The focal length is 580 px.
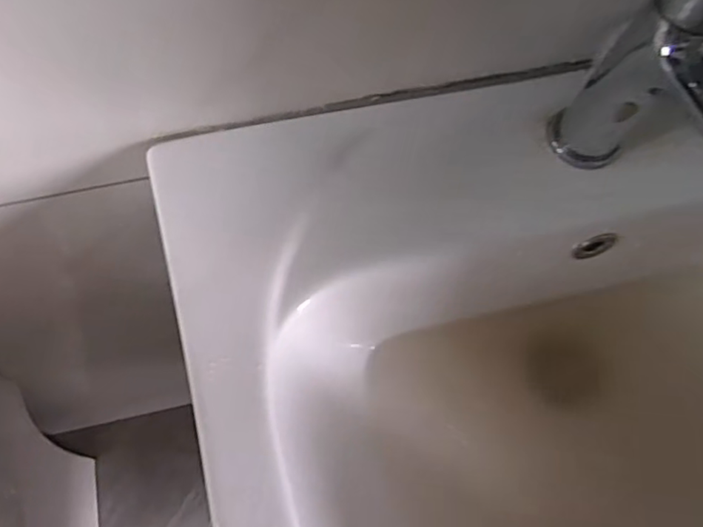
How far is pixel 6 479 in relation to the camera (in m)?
0.652

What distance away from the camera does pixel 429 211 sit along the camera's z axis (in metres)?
0.411

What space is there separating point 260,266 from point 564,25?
282 mm

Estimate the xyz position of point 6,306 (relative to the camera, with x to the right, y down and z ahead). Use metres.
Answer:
(-0.670, 0.083, 1.057)

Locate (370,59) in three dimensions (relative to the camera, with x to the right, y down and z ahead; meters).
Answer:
(0.010, -0.134, 0.392)

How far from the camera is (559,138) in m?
0.429

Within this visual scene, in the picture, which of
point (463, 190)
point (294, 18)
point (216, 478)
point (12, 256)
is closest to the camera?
point (216, 478)

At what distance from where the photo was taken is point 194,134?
40.1 cm

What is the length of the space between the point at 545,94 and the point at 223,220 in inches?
9.68

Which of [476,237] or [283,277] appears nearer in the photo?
[283,277]

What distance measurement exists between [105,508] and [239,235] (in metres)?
0.887

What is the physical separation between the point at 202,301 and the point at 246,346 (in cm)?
3.9

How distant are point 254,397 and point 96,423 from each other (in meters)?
0.903

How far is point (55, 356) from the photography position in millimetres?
1085

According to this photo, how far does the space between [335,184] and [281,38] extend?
100mm

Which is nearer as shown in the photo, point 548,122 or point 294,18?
point 294,18

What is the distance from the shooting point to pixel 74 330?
1.100 metres

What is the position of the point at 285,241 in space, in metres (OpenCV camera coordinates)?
(-0.044, -0.014, 0.373)

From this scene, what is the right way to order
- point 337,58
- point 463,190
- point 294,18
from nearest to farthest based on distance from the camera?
point 294,18 → point 337,58 → point 463,190

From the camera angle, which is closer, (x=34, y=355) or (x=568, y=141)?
(x=568, y=141)

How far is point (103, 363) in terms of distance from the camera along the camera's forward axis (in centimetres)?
110.6

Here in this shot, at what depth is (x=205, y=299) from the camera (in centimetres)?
34.7

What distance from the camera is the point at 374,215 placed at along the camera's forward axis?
402mm
